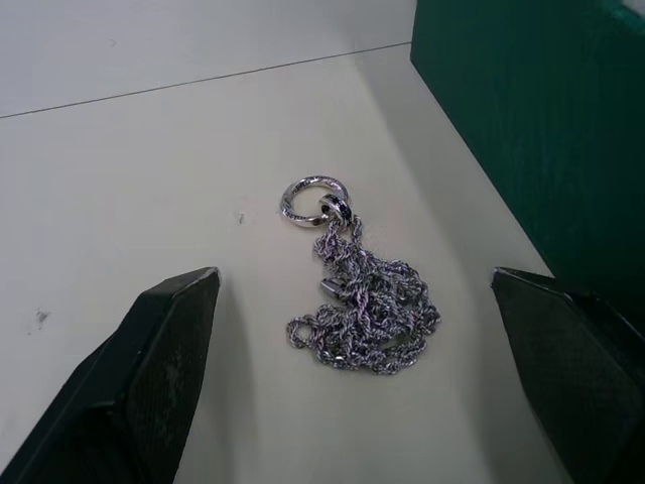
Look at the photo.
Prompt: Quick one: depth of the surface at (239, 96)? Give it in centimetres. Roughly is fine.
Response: 16 cm

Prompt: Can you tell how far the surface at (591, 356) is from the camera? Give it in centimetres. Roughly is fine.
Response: 6 cm

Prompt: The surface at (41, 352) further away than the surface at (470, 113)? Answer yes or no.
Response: no

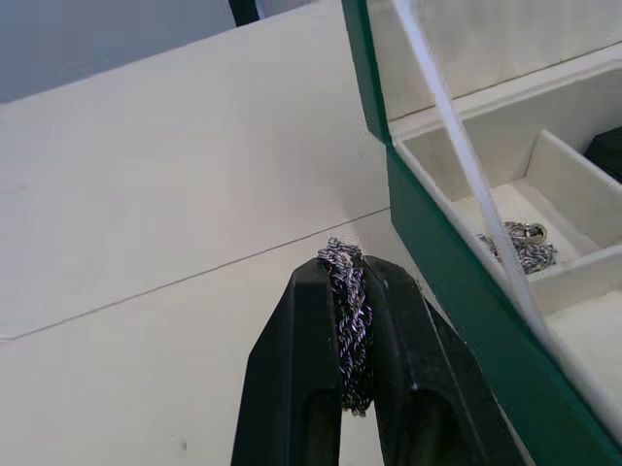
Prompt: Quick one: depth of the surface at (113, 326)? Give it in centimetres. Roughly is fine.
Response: 24 cm

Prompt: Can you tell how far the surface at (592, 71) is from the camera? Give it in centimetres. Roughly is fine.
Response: 19 cm

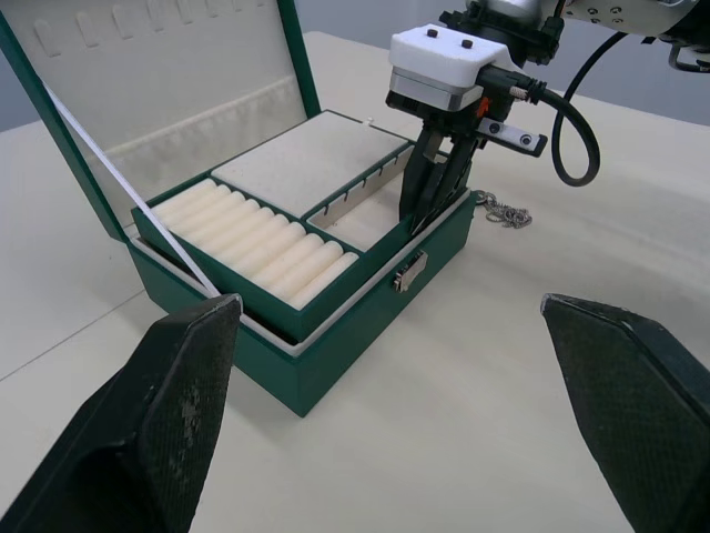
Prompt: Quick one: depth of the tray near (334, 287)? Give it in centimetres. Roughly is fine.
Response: 25 cm

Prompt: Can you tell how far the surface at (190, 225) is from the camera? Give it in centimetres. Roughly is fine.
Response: 29 cm

